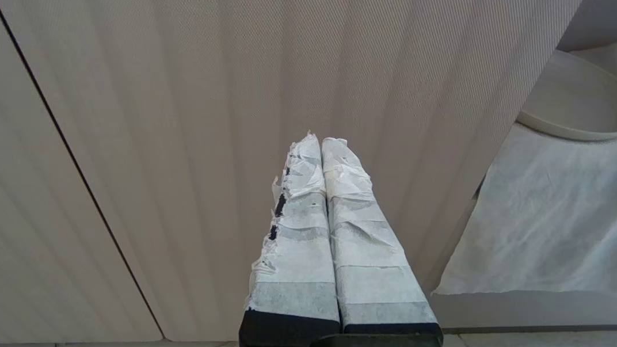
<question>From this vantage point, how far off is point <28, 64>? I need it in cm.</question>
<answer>27.5</answer>
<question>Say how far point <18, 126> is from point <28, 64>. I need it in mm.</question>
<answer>69</answer>
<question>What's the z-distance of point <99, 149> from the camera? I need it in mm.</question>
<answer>337</answer>
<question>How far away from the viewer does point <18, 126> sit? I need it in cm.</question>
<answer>31.3</answer>
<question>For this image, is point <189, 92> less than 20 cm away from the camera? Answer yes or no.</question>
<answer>No</answer>
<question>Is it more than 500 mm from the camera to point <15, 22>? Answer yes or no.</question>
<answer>No</answer>
